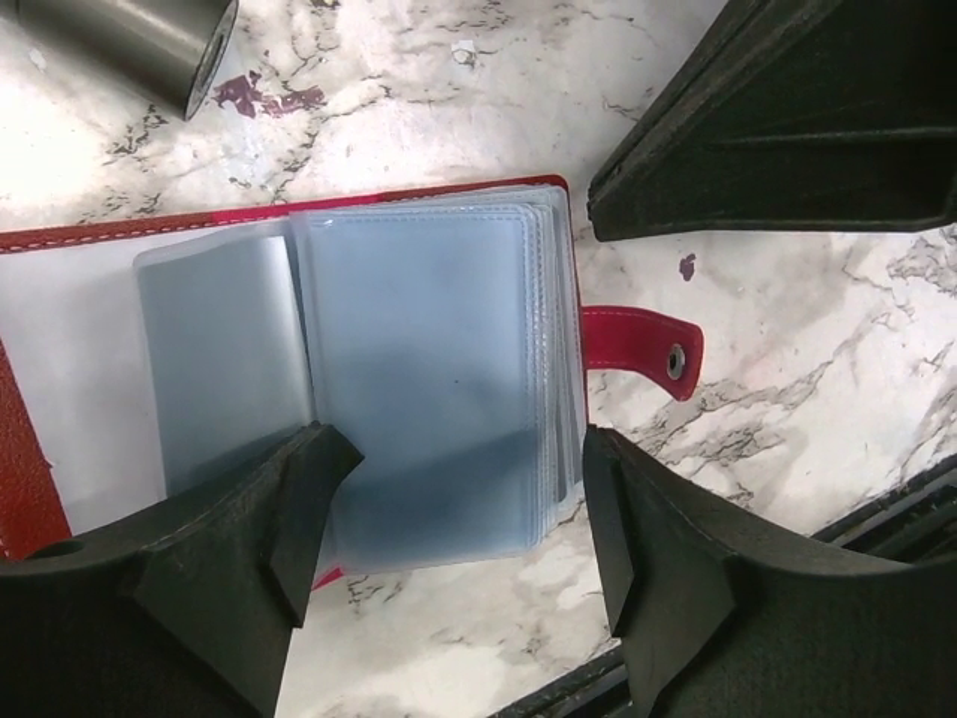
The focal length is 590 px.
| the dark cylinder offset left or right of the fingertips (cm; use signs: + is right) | -5.5 |
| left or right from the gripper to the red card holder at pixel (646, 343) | right |
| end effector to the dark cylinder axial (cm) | 3.6 |
